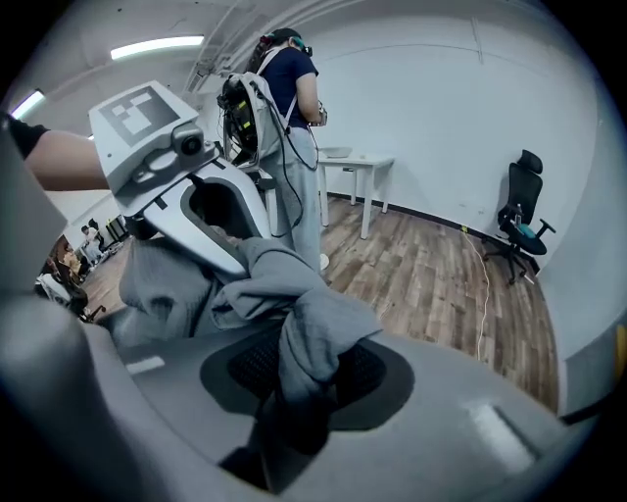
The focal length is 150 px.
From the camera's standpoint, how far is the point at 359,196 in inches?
83.94

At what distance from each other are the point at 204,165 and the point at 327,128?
2.38 m

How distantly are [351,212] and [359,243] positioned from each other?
2.246 feet

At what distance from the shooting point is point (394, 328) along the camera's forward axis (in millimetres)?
758

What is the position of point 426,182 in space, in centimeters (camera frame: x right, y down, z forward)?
(138.9, -78.3, 143.2)

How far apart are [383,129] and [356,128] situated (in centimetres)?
36.3

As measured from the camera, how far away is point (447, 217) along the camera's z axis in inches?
57.25

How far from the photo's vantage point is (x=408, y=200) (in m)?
1.70

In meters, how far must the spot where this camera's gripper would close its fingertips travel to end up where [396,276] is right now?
1.17

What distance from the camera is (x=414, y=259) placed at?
1164 millimetres

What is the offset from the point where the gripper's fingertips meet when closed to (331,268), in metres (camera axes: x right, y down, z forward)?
(0.175, 0.112, 1.090)

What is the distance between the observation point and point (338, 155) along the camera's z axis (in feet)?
3.93

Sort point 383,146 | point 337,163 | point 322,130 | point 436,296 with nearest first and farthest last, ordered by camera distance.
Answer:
point 436,296, point 337,163, point 383,146, point 322,130

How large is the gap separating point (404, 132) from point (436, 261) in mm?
1456

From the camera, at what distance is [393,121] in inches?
50.09

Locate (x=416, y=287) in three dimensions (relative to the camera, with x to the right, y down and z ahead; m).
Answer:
(0.787, 0.296, 0.947)

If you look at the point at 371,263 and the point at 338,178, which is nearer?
the point at 371,263

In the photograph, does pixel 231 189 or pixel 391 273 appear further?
pixel 391 273

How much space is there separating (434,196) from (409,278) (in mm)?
1217

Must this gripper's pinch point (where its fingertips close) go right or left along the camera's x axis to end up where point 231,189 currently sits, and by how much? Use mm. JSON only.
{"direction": "left", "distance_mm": 71}

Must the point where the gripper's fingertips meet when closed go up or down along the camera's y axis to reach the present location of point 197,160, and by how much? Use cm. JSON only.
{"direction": "up", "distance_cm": 13.4}

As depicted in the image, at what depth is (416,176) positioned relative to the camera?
1.47m

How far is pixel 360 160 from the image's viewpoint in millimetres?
1045

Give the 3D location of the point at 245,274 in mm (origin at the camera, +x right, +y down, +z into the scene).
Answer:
(-50, 20, 106)

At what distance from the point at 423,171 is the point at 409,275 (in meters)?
1.29

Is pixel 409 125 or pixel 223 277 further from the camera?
pixel 409 125

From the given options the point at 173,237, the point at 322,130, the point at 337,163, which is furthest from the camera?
the point at 322,130
